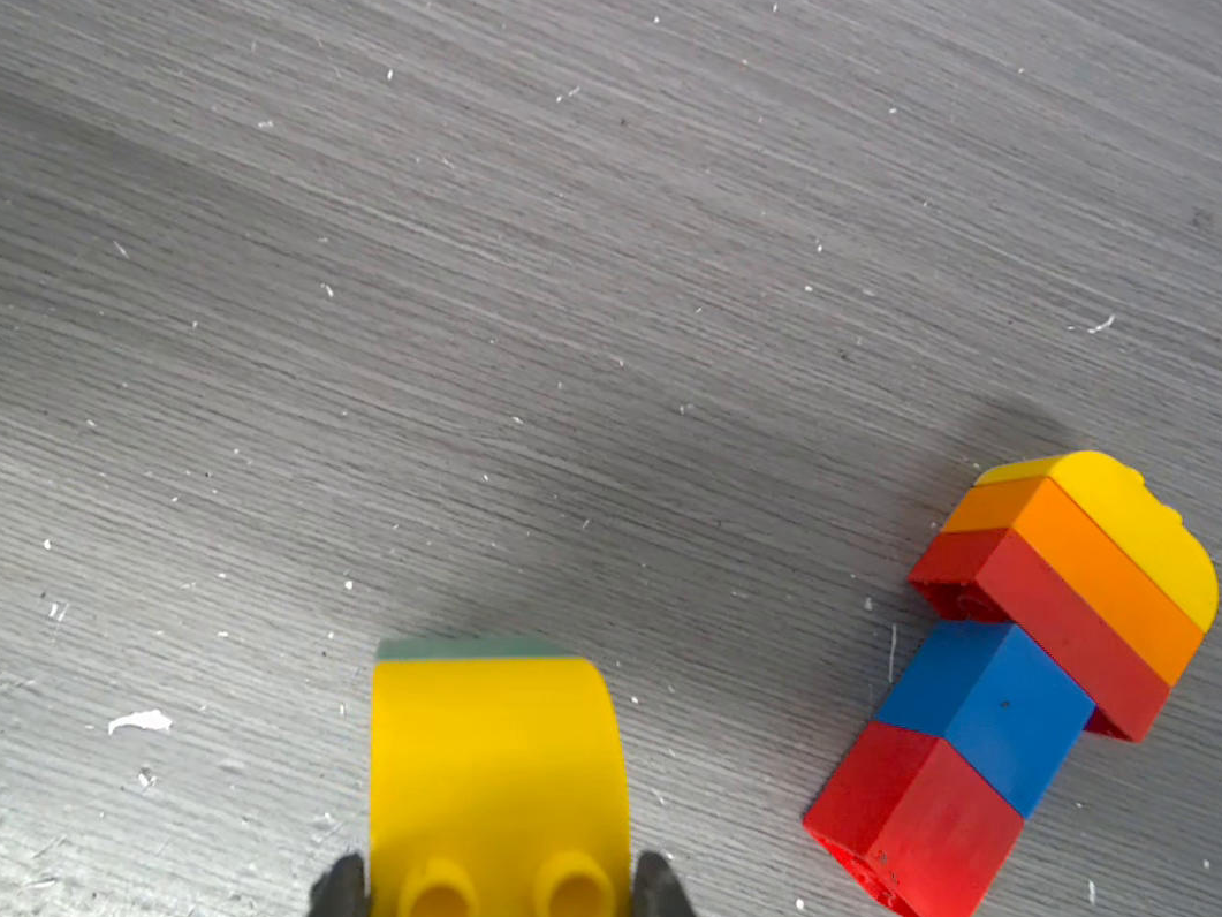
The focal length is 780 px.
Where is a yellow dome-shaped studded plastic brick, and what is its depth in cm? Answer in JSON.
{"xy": [1110, 490], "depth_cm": 21.6}
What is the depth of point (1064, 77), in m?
0.277
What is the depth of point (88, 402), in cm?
22.1
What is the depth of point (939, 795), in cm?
19.9
